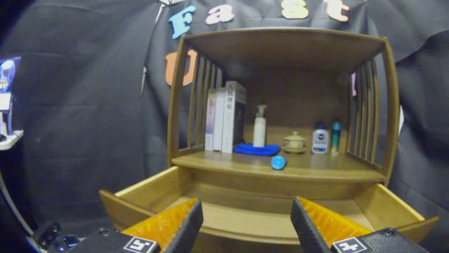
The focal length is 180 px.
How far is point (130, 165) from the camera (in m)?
1.03
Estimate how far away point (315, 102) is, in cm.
66.7
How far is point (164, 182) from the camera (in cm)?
36.5
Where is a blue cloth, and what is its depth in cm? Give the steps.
Location: (269, 150)
Endpoints: (234, 148), (279, 150)
Apparent size = √((279 − 234)² + (150 − 148)²) = 45 px
Physical size ≈ 14.9 cm
Distance = focal length × physical size / apparent size = 180 × 14.9 / 45 = 59.6 cm
